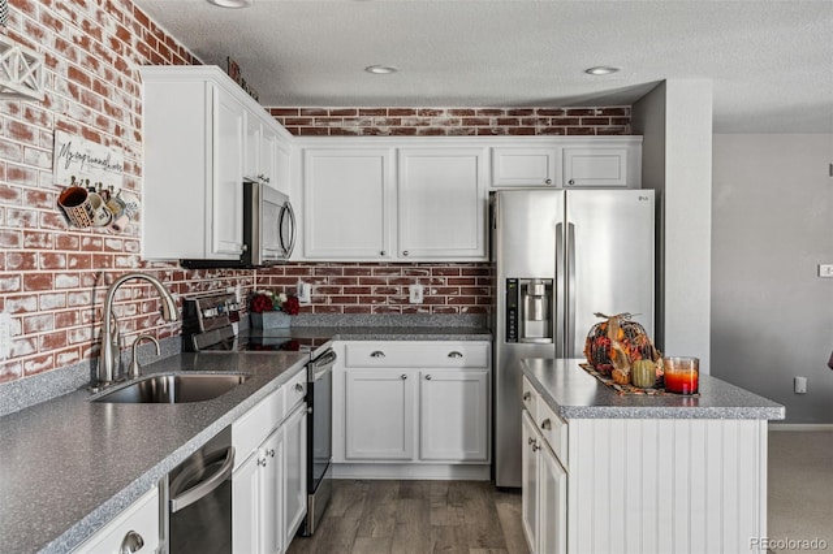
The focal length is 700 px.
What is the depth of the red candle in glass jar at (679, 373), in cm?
226.4
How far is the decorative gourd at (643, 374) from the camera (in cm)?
233.4
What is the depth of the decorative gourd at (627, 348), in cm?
244.7
